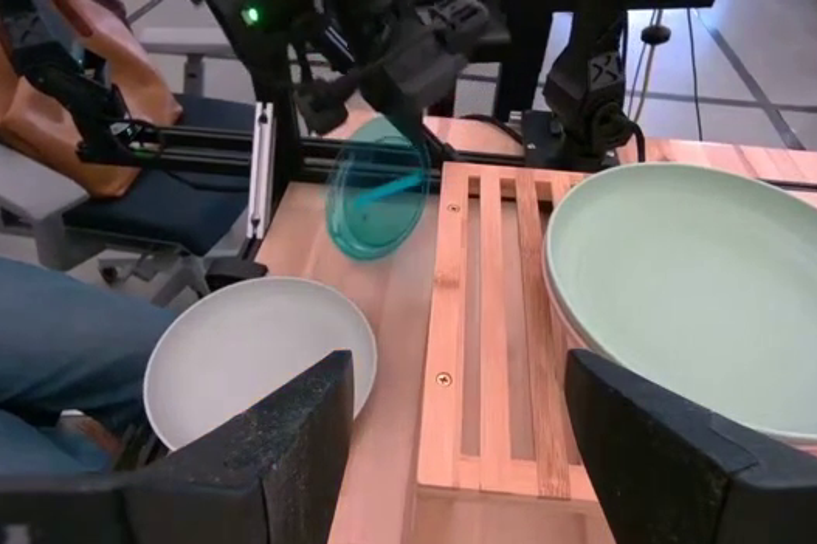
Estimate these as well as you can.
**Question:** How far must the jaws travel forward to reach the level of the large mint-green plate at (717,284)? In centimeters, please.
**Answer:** approximately 17.1 cm

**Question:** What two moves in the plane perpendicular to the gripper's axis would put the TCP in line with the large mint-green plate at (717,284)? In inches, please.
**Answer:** 6.3 in right, 1.8 in down

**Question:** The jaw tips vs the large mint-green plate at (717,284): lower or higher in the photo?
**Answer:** lower

